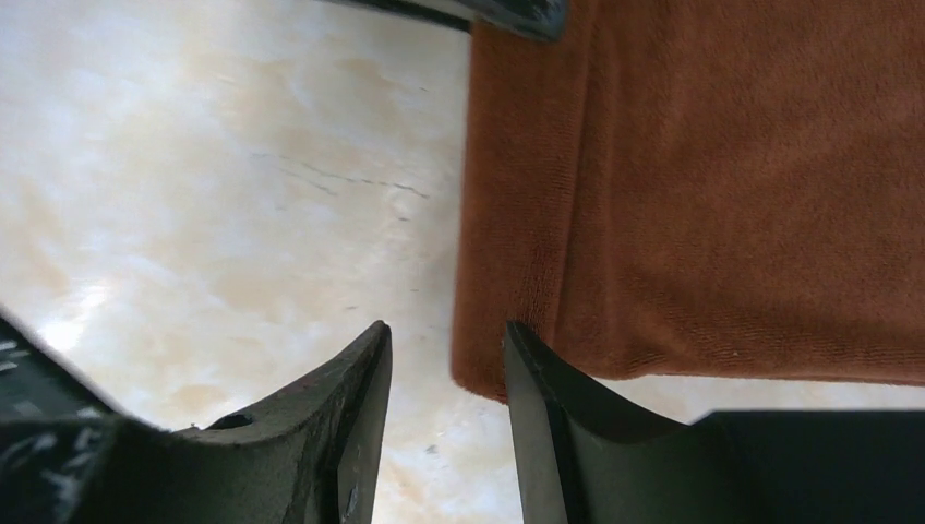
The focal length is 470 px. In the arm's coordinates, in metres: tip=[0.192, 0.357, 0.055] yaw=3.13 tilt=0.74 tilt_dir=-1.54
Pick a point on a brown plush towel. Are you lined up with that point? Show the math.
Brown plush towel: pixel (695, 182)
Spot straight below the gripper: (453, 315)
Error right in the picture ≈ 0.084 m
Error up in the picture ≈ 0.048 m
Picture right, in the arm's axes = (cos(yaw), sin(yaw)) = (cos(3.13), sin(3.13)) = (-1.000, 0.012)
Picture up, in the arm's axes = (-sin(yaw), cos(yaw)) = (-0.012, -1.000)
Move = error right × picture right + error up × picture up = 0.084 × (-1.000, 0.012) + 0.048 × (-0.012, -1.000) = (-0.085, -0.047) m
Target = tip + move = (0.192, 0.357) + (-0.085, -0.047) = (0.107, 0.310) m
Distance to move = √((-0.085)² + (-0.047)²) = 0.097 m
Lined up (within 0.02 m)? 0.097 ≥ 0.02, so no
